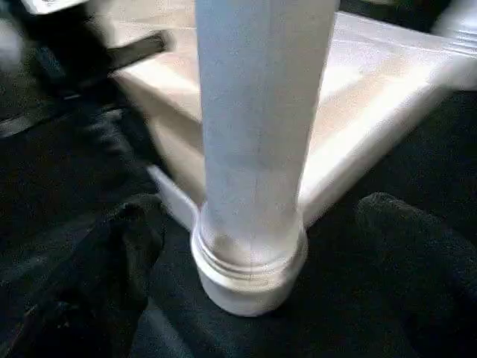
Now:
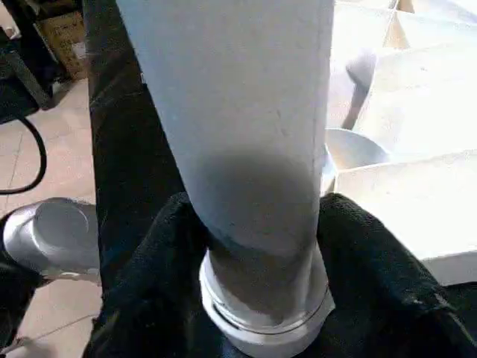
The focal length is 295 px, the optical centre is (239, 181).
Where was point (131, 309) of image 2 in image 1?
on the gripper
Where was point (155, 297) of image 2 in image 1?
on the gripper
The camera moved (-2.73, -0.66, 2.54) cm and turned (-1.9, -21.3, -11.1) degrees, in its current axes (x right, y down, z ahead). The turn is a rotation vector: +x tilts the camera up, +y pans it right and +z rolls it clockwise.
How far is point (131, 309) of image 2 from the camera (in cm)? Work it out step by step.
In image 1: it moves with the camera, so can't triangulate
Depth ≈ 6.4 cm
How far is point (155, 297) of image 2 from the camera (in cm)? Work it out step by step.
In image 1: it moves with the camera, so can't triangulate
Depth ≈ 6.7 cm
